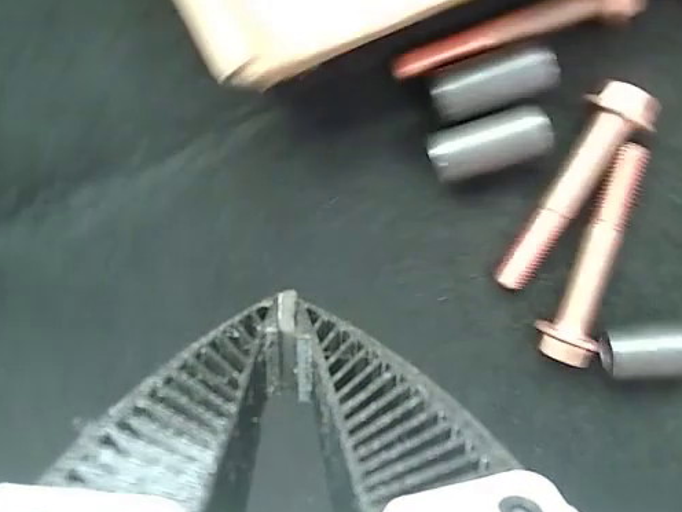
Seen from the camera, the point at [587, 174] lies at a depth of 20 cm.
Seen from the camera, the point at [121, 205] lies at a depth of 24 cm.
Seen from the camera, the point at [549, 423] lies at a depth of 21 cm.
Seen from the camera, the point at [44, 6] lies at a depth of 24 cm.
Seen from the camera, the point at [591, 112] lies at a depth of 20 cm.
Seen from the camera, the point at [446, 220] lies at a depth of 22 cm.
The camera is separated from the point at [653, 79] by 20 cm.
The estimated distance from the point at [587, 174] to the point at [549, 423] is 9 cm.
